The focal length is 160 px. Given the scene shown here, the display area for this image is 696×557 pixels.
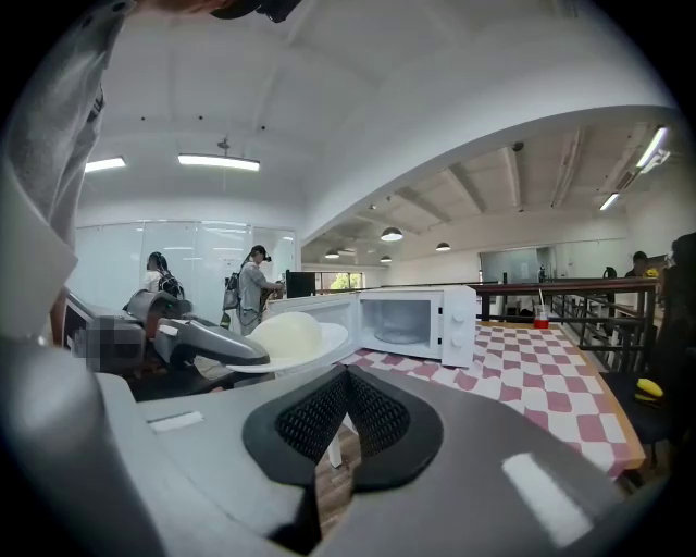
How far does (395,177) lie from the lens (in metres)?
1.629

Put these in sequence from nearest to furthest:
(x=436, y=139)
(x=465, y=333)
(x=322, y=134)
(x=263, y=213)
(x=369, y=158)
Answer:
(x=465, y=333) < (x=436, y=139) < (x=369, y=158) < (x=322, y=134) < (x=263, y=213)

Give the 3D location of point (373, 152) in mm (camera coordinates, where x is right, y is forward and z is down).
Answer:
(341, 1822, -1666)

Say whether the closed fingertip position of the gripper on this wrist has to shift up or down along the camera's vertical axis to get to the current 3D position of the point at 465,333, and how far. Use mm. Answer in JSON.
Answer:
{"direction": "down", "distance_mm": 114}

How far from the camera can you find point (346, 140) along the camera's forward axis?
220.2 centimetres

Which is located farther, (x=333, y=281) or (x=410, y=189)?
(x=333, y=281)

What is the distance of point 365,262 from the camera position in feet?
18.877

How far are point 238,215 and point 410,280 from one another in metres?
5.236

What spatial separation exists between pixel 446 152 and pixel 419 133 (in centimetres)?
43.4

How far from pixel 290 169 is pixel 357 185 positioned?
1.945 m

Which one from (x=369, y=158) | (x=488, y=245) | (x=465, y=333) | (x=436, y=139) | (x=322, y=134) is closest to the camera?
(x=465, y=333)

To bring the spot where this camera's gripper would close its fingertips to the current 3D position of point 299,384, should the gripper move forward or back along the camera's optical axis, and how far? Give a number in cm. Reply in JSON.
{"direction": "back", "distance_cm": 2.8}

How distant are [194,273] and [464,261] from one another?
683.5 centimetres

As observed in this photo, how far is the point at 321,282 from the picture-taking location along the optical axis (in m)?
5.055

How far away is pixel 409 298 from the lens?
0.580 metres

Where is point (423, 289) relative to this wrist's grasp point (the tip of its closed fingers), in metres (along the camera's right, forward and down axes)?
(0.278, 0.448, -0.019)

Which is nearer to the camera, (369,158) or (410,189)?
(369,158)

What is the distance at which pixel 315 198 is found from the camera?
10.272ft

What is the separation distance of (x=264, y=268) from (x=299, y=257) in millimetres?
830

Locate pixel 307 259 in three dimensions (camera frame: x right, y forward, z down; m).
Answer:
(-1.245, 4.985, -0.644)

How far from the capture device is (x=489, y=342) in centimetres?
60.1

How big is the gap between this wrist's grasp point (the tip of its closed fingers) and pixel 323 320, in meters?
0.468

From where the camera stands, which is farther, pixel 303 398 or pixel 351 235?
pixel 351 235

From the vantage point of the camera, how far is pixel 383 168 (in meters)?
1.742

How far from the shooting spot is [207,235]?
261.0cm

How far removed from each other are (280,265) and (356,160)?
8.782 feet

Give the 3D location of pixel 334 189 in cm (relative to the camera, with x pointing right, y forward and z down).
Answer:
(-22.2, 259.4, -154.4)
